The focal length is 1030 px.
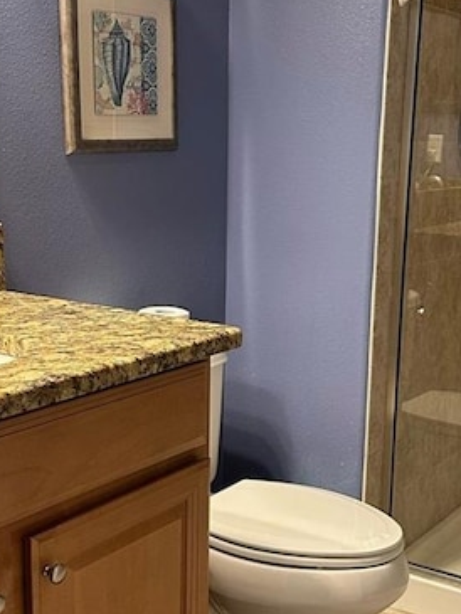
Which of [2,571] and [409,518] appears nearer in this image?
[2,571]

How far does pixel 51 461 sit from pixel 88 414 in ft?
0.29

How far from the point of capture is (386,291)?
2.57 meters

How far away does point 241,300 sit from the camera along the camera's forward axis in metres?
2.74

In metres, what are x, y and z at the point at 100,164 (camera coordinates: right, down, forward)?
(-0.29, -0.32, 2.34)

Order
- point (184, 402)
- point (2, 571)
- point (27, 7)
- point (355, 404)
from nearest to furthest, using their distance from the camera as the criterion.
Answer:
point (2, 571)
point (184, 402)
point (27, 7)
point (355, 404)

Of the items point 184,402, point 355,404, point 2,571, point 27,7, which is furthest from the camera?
point 355,404

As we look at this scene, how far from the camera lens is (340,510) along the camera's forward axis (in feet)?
7.21

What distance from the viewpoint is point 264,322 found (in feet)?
8.90

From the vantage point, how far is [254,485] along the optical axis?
2.35 metres

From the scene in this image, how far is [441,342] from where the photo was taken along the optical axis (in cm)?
282

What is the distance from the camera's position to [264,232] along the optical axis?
2.68 m

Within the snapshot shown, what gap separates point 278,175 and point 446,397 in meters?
0.81

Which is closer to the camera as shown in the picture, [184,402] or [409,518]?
[184,402]

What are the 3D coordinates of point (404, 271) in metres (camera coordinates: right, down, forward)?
(0.45, -0.09, 2.64)

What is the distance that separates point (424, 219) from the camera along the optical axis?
266cm

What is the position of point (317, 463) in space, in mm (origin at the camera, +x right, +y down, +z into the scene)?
(228, 412, 2672)

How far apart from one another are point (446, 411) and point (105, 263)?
1107 millimetres

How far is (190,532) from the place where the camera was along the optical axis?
1.69m

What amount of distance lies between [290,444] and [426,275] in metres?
0.58

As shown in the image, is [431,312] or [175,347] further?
[431,312]

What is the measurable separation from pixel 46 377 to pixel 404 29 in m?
1.49

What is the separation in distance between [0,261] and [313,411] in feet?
3.09
